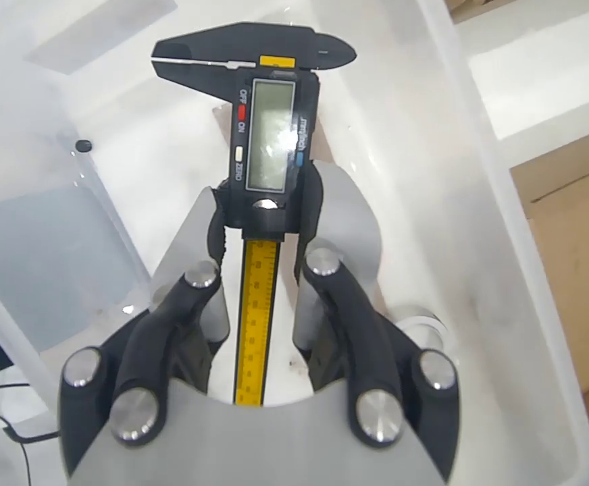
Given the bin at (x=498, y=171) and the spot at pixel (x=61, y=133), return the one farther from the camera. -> That's the spot at pixel (x=61, y=133).
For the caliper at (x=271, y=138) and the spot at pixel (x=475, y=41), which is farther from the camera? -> The spot at pixel (x=475, y=41) is further.
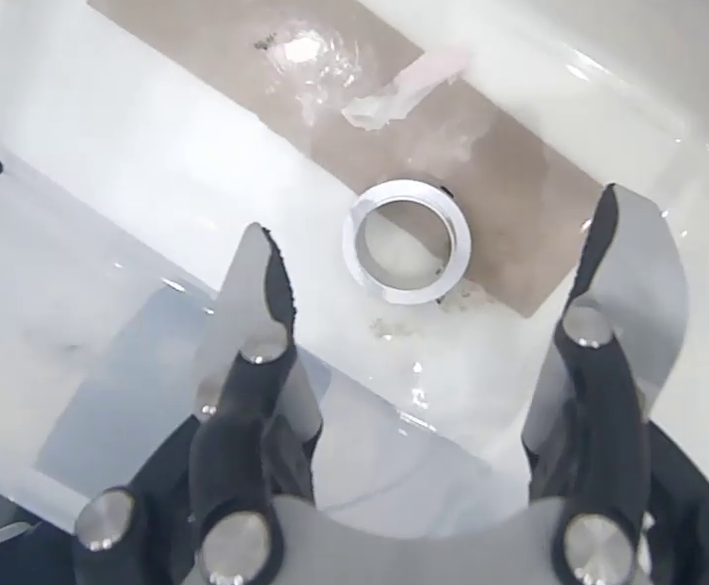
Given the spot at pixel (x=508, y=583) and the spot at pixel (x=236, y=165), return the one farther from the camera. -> That's the spot at pixel (x=236, y=165).
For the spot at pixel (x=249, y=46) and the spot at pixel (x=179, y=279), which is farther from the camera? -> The spot at pixel (x=179, y=279) is further.
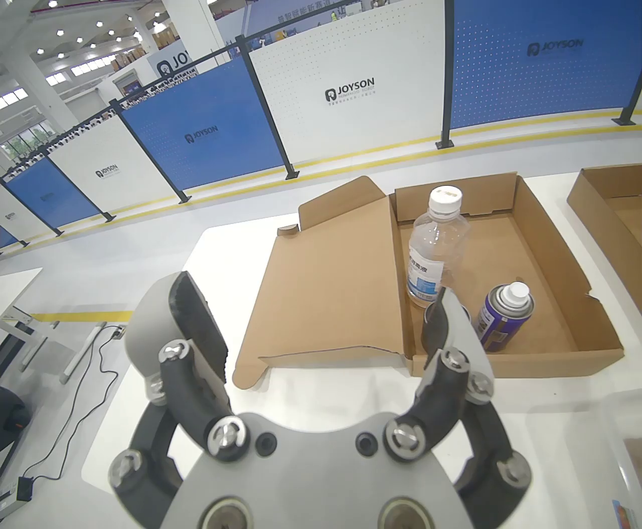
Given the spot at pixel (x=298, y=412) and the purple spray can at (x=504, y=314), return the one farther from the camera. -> That's the spot at pixel (x=298, y=412).
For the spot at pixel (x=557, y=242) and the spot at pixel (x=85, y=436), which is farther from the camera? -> The spot at pixel (x=85, y=436) is further.
